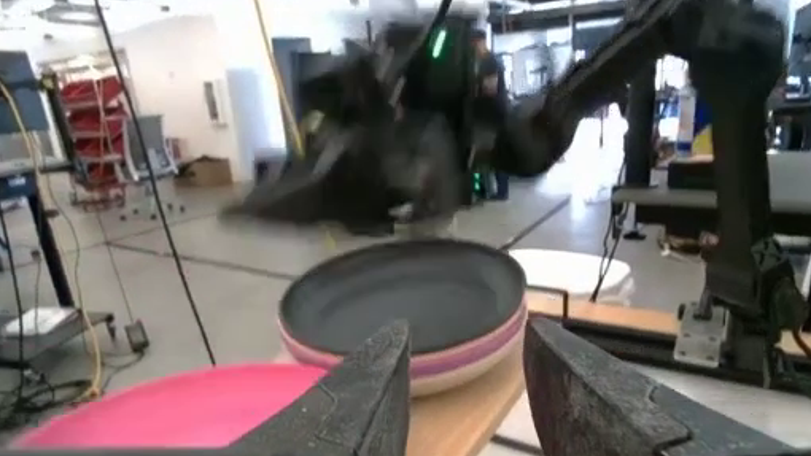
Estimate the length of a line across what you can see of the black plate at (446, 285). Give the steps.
Actual size ≈ 19.2 cm
Opposite edges: (281, 299), (523, 295)
Size in the image = √((523 - 281)² + (299 - 295)²) = 242 px
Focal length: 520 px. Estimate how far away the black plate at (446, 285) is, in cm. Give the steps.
Depth = focal length · actual size / size in the image = 520 · 19.2 / 242 = 41.3 cm
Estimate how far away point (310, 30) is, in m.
5.391
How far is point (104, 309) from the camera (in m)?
3.023
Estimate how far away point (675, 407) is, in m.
0.066
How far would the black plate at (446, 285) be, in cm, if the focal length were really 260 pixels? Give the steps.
Depth = focal length · actual size / size in the image = 260 · 19.2 / 242 = 20.6 cm
